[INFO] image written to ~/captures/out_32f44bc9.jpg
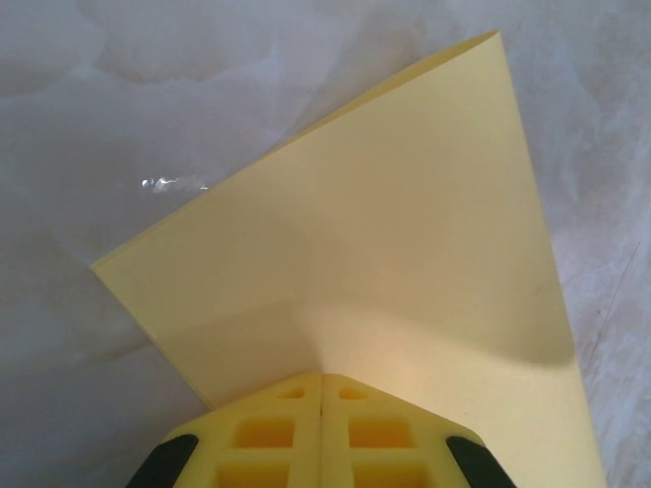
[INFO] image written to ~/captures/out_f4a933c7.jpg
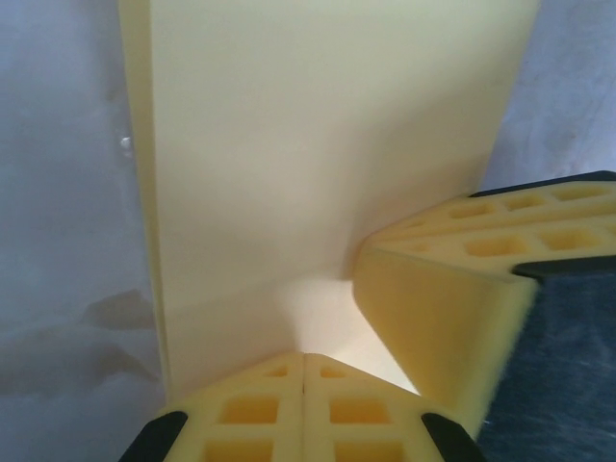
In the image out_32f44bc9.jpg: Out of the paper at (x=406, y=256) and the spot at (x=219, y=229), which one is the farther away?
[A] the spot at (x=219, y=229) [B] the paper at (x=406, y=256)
[B]

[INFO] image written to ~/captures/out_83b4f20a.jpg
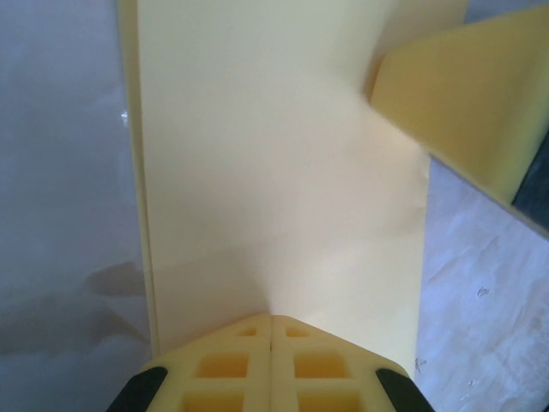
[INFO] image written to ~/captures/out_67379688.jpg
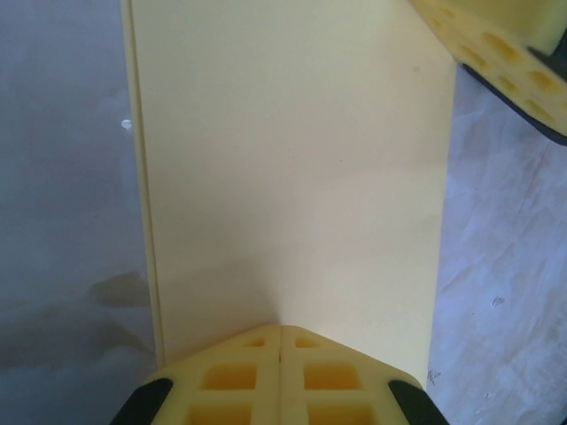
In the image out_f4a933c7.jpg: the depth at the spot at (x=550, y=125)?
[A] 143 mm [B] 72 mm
[A]

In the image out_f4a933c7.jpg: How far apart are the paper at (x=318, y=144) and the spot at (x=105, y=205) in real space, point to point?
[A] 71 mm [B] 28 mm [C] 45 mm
[C]

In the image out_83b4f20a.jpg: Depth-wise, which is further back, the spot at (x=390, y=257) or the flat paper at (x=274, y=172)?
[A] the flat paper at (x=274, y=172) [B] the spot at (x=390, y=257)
[B]

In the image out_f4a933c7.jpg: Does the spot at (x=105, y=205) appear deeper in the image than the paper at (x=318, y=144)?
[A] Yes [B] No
[B]

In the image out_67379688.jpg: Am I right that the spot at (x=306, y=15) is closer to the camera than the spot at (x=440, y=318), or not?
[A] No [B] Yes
[B]

